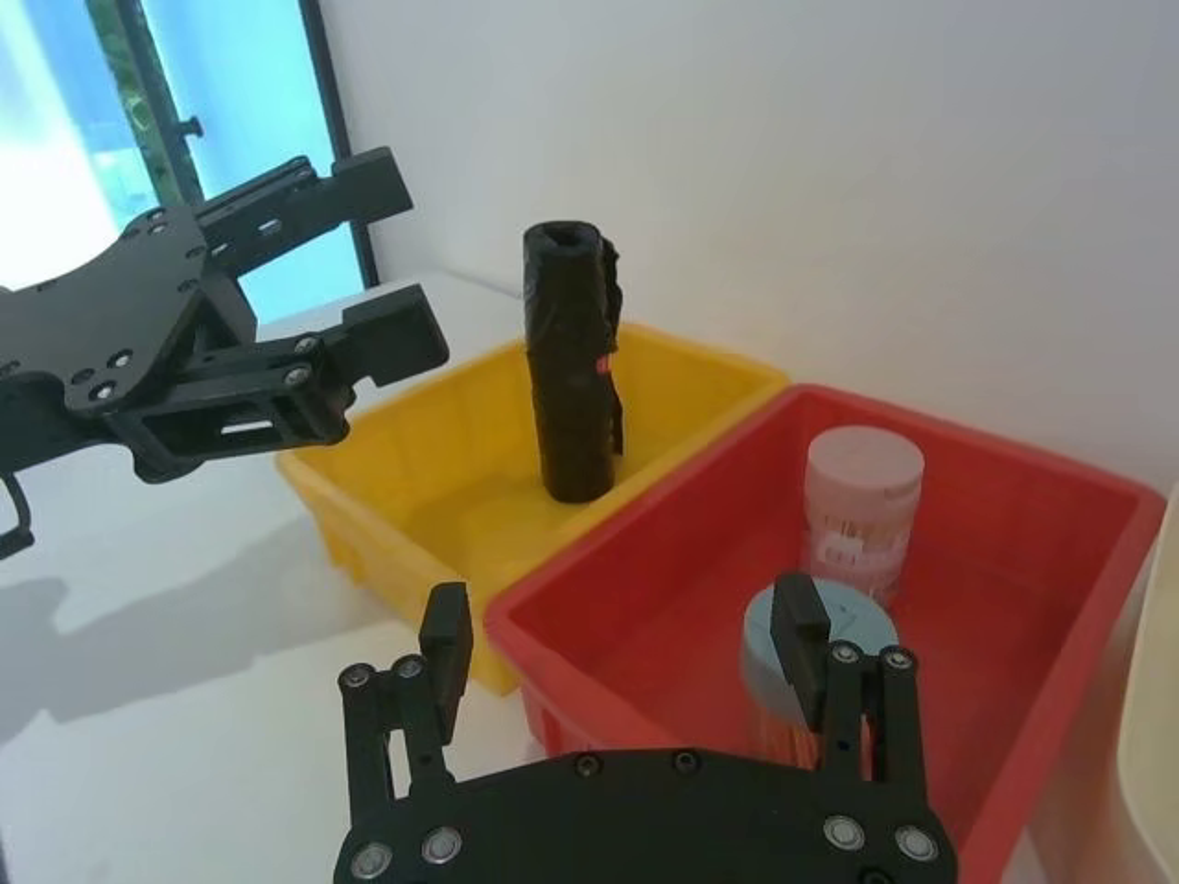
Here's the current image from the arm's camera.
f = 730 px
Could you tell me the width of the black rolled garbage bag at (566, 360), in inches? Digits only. 1.8
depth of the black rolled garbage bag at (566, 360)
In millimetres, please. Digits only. 392
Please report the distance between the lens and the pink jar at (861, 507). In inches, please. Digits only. 12.2
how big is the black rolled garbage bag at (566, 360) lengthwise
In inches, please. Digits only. 6.6
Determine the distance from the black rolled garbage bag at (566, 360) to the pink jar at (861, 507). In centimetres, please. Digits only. 16.9
